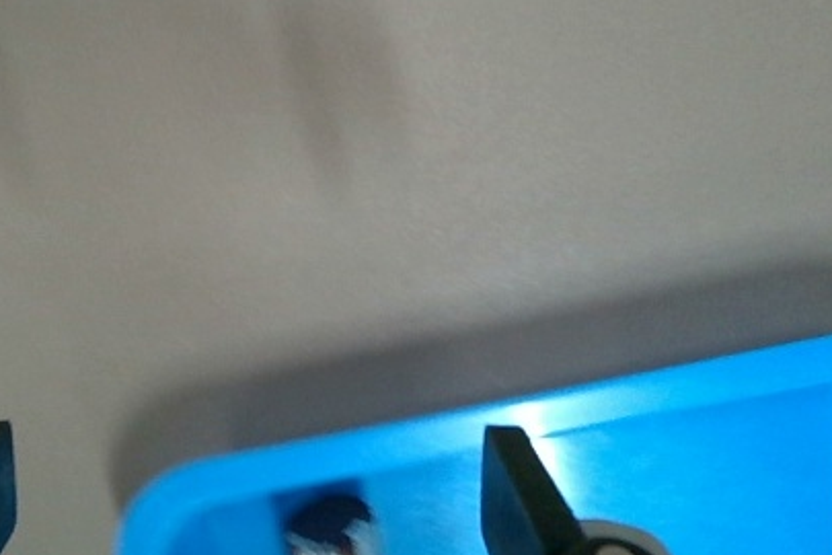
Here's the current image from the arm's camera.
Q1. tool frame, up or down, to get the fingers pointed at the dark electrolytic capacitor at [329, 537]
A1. down

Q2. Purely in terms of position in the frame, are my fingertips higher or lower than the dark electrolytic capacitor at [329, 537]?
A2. higher

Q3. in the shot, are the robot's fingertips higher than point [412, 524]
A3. yes

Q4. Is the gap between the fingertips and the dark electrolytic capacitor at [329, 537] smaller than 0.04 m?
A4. no

